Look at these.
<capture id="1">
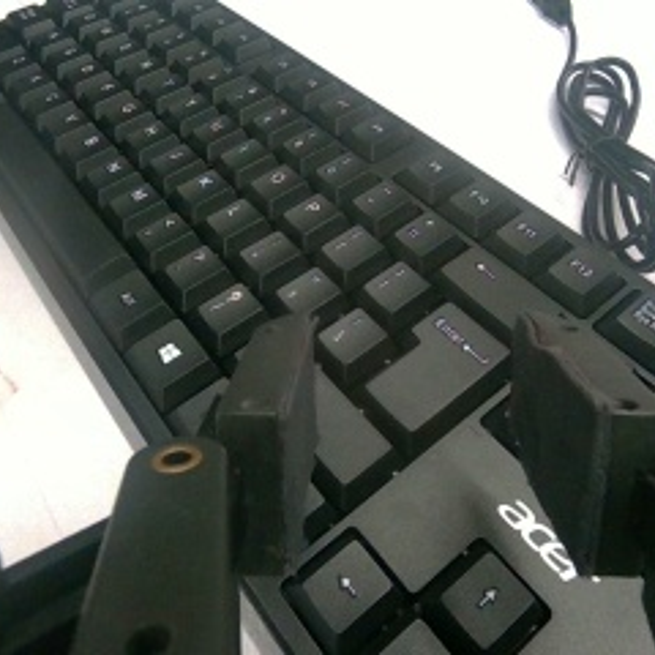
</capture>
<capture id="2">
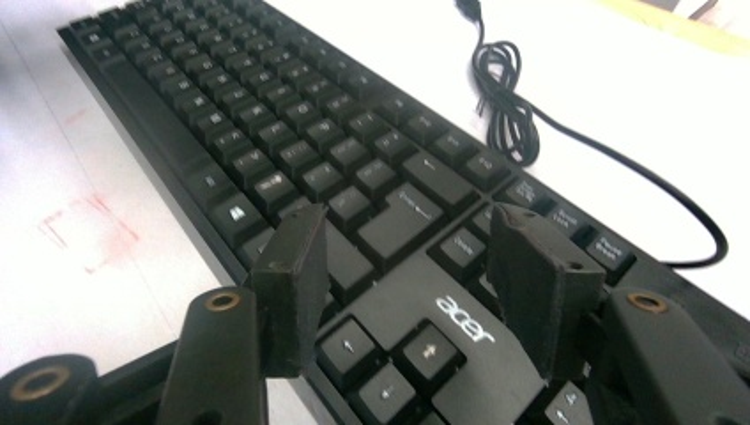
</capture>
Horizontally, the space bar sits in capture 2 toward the left.
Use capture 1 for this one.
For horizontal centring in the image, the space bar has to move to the right.
